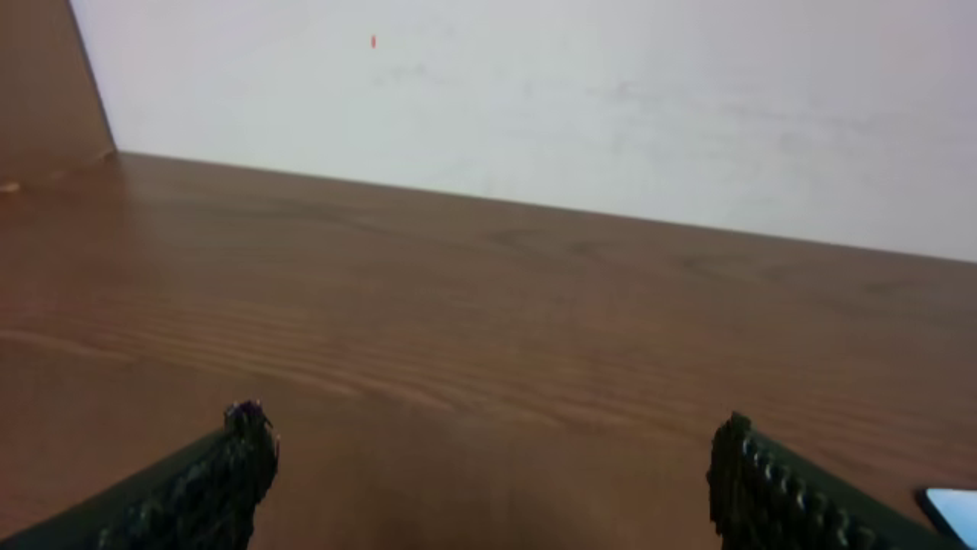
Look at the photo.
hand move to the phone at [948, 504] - right 268 mm, down 176 mm and forward 130 mm
